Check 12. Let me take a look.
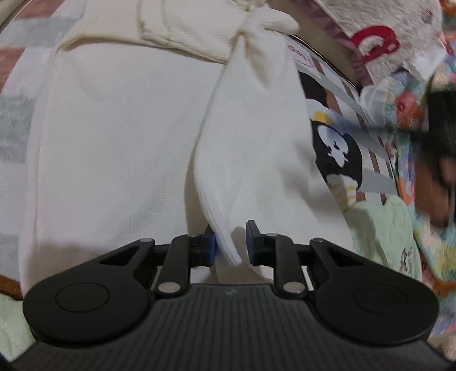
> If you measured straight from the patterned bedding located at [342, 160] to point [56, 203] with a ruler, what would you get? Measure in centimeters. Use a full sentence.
The real-world distance between the patterned bedding located at [342, 160] and point [56, 203] is approximately 43.5 cm.
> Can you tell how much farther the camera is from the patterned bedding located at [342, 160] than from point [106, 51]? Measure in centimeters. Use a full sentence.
The patterned bedding located at [342, 160] is more remote from the camera than point [106, 51] by 21.4 cm.
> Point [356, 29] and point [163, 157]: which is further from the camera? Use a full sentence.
Ranking point [356, 29] and point [163, 157] by depth, the farther comes out as point [356, 29].
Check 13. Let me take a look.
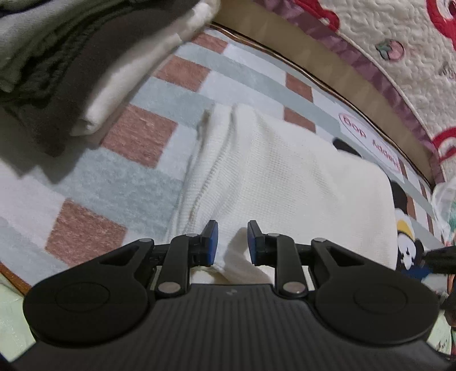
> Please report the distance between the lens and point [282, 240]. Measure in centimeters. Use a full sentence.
The distance between the lens and point [282, 240] is 10.7 cm.
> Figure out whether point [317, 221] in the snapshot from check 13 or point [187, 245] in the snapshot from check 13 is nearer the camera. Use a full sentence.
Weighing point [187, 245] in the snapshot from check 13 against point [317, 221] in the snapshot from check 13 for camera distance, the nearer is point [187, 245] in the snapshot from check 13.
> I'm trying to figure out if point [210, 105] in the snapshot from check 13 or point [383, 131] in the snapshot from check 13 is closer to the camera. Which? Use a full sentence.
Of point [210, 105] in the snapshot from check 13 and point [383, 131] in the snapshot from check 13, the one in front from the camera's view is point [210, 105] in the snapshot from check 13.
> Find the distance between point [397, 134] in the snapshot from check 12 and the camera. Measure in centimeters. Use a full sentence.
The distance from the camera to point [397, 134] in the snapshot from check 12 is 73.9 cm.
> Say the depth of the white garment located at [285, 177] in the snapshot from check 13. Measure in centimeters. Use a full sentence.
The white garment located at [285, 177] in the snapshot from check 13 is at a depth of 19.6 cm.
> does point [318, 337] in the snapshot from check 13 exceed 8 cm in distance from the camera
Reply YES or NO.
NO
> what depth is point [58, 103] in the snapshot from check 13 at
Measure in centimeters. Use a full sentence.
The camera depth at point [58, 103] in the snapshot from check 13 is 11.2 cm.
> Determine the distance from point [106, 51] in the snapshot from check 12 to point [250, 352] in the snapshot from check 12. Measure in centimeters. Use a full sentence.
The real-world distance between point [106, 51] in the snapshot from check 12 and point [250, 352] in the snapshot from check 12 is approximately 25.0 cm.
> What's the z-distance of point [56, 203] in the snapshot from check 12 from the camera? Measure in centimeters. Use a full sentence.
Along the camera's viewing axis, point [56, 203] in the snapshot from check 12 is 11.0 cm out.
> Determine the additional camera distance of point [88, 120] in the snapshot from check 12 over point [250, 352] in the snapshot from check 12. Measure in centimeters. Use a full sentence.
Along the optical axis, point [88, 120] in the snapshot from check 12 lies beyond point [250, 352] in the snapshot from check 12 by 10.2 cm.
